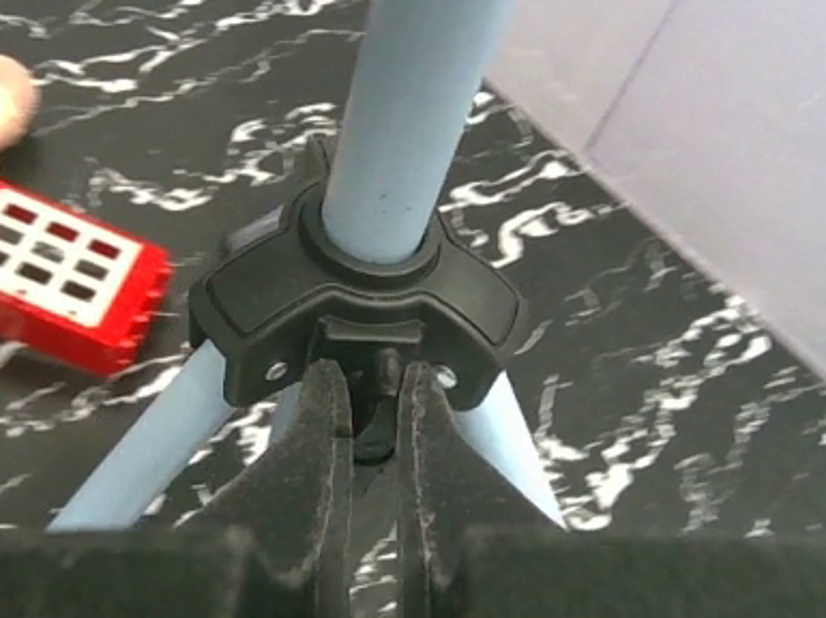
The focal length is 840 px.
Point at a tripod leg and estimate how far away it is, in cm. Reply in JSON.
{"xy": [187, 410], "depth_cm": 15.3}
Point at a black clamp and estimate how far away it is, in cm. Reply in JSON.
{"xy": [288, 301], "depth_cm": 14.2}
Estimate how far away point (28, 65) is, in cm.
54.0
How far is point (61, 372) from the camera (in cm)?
41.4
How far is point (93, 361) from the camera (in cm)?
40.7
